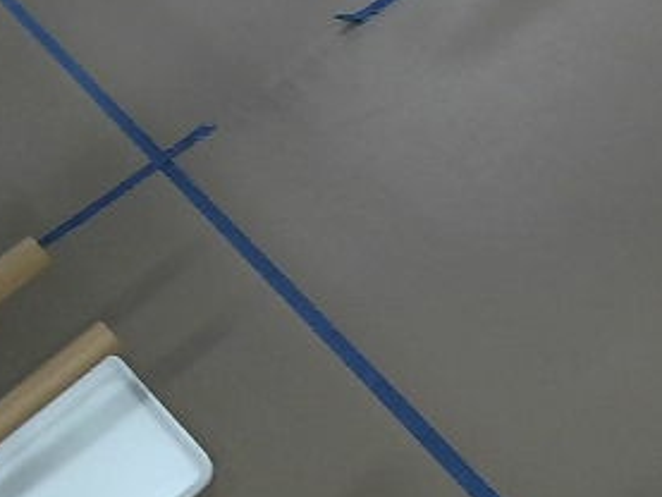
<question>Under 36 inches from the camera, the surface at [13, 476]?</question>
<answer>Yes.</answer>
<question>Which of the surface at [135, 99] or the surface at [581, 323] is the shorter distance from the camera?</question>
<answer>The surface at [581, 323].</answer>
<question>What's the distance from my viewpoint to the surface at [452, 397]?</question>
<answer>21.5 inches.</answer>
